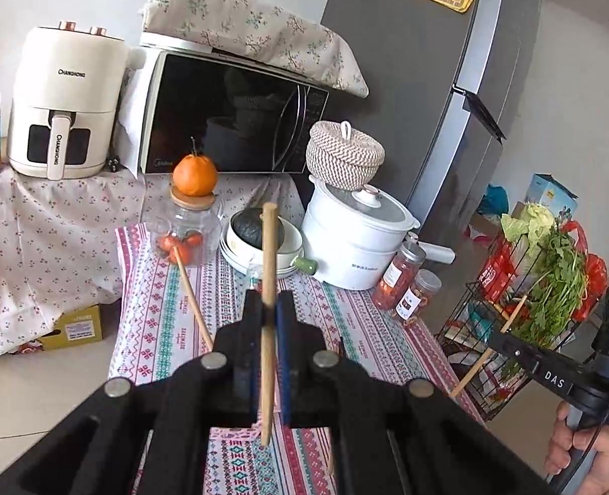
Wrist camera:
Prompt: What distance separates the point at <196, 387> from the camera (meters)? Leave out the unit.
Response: 0.069

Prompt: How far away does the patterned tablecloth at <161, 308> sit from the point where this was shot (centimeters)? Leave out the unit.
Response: 43.8

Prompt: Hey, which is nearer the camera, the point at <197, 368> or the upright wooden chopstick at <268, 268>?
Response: point at <197, 368>

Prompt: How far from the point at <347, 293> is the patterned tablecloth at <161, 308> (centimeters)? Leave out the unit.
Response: 37.9

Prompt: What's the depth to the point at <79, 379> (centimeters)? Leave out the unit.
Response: 52.6

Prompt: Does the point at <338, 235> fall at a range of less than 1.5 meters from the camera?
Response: yes

